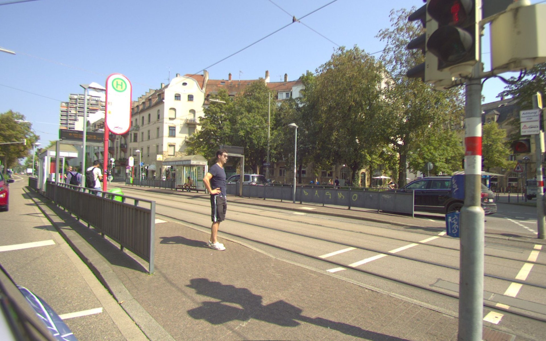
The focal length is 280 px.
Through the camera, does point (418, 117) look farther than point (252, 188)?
No

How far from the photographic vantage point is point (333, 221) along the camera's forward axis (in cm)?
1093

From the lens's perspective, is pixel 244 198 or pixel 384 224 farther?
pixel 244 198

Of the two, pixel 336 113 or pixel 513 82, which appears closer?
pixel 513 82

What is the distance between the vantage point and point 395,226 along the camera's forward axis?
9.40m

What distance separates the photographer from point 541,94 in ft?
69.0

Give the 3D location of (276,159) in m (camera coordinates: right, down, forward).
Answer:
(0.95, -1.11, 33.38)

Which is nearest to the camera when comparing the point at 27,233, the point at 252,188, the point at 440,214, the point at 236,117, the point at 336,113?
the point at 27,233

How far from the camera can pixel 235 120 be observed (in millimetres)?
35121

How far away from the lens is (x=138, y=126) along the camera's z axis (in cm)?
6463

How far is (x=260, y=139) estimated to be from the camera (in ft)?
101

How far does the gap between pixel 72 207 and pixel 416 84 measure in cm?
987

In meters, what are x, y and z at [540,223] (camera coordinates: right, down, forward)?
(11.63, 2.25, 12.16)

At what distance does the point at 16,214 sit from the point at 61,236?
24.0 ft

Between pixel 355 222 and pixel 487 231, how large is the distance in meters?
4.30

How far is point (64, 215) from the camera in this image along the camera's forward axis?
975 centimetres

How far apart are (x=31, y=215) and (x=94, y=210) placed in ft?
26.1

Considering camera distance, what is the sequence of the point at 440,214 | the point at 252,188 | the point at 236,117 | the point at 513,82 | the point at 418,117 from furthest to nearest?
the point at 236,117
the point at 252,188
the point at 418,117
the point at 440,214
the point at 513,82

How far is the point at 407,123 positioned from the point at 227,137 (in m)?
21.0

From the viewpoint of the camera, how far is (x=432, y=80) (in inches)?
98.0

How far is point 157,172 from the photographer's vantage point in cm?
5521

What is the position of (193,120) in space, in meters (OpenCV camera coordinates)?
(-14.67, -9.39, 55.26)

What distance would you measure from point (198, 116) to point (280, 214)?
1811 inches
